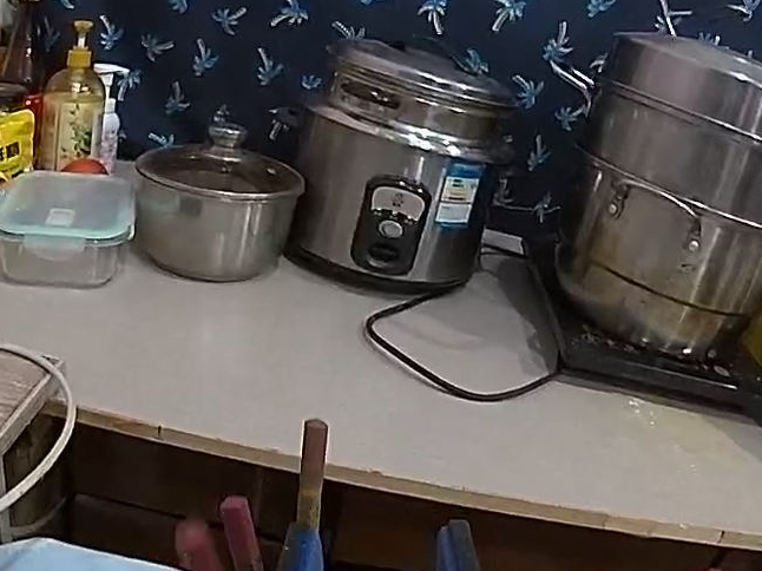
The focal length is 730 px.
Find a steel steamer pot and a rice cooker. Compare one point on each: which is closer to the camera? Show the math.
Steel steamer pot: pixel (705, 153), depth: about 63.6 cm
Rice cooker: pixel (405, 149), depth: about 74.2 cm
Compare the depths: 63.6 < 74.2
Closer to the camera: steel steamer pot
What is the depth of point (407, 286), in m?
0.817
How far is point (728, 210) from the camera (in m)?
0.651
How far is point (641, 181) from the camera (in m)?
0.676
